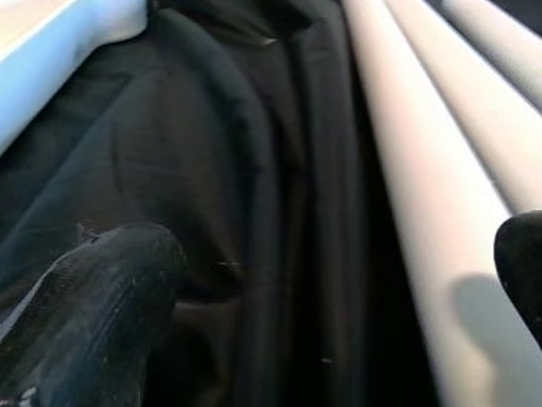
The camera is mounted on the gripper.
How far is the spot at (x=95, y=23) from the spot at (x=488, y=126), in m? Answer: approx 0.219 metres
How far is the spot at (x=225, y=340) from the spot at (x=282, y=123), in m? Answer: approx 0.119 metres
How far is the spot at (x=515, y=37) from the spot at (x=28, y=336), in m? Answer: approx 0.267 metres
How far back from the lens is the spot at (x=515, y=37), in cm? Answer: Approximately 26.2 centimetres.
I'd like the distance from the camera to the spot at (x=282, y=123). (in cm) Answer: 23.5 centimetres or so.
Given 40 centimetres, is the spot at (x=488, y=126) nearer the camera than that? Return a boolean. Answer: true
